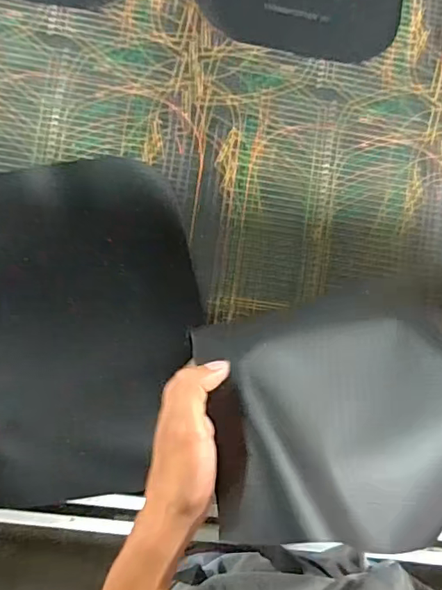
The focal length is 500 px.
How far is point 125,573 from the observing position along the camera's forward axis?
31.0 centimetres

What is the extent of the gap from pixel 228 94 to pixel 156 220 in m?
0.224

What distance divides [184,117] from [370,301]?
382 millimetres

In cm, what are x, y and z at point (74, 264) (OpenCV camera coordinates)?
(-19.4, -3.5, 72.5)

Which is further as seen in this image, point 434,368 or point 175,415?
point 434,368

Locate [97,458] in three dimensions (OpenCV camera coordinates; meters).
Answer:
(-0.165, 0.222, 0.673)

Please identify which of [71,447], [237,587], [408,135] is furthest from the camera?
[408,135]

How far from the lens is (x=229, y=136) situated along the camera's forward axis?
2.618 ft

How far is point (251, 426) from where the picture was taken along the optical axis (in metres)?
0.323

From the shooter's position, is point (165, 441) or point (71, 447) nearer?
point (165, 441)

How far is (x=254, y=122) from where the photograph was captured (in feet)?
2.630

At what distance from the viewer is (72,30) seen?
83.7 centimetres

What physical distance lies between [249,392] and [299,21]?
70.0 centimetres

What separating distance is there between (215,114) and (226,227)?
0.171 m

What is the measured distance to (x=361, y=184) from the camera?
2.561 ft

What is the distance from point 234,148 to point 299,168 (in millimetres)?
100

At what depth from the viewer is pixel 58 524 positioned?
0.649 m

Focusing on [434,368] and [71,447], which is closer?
[434,368]

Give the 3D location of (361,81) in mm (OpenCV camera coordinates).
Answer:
(220, -319, 823)

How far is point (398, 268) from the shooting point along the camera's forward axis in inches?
29.42

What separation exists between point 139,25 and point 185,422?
2.333ft

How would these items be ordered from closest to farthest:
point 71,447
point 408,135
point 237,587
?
point 237,587
point 71,447
point 408,135

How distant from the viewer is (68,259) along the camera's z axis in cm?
72.6
